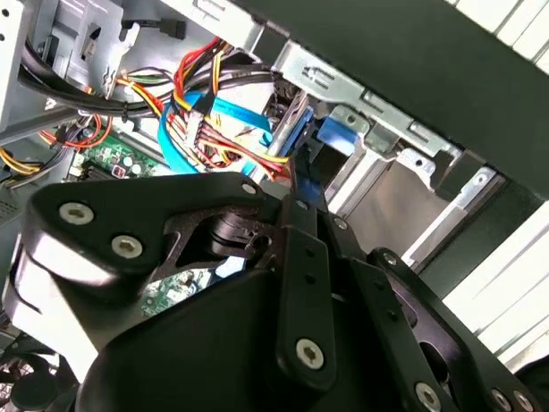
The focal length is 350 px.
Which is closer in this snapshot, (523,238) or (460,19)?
(460,19)

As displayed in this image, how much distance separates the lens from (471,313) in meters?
0.377

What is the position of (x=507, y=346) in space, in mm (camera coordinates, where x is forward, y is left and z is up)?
(392, -262, -158)

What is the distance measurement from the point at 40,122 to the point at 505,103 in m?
0.275

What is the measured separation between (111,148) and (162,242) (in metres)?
0.273

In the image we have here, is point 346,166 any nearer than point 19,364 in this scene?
Yes

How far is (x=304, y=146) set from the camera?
0.523ft

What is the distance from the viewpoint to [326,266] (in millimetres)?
93

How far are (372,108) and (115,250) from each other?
0.106 m

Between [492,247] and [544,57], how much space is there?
0.216 meters

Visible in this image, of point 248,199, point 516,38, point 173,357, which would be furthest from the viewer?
point 516,38

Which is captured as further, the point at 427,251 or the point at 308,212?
the point at 427,251

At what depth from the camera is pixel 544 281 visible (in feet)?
1.154

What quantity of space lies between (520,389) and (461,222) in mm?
77

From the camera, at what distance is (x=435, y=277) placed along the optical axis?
158 mm

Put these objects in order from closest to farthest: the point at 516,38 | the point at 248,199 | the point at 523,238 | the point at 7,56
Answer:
1. the point at 248,199
2. the point at 7,56
3. the point at 516,38
4. the point at 523,238

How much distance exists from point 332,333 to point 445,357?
4.4cm

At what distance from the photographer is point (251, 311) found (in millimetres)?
78

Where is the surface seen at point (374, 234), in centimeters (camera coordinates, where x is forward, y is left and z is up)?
(26.1, -7.4, -2.1)

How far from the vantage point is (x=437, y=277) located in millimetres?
158

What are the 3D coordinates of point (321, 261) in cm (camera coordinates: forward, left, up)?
(9.5, -1.3, -1.5)

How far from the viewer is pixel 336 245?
0.116 metres

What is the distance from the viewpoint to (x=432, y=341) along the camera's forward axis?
3.92 inches
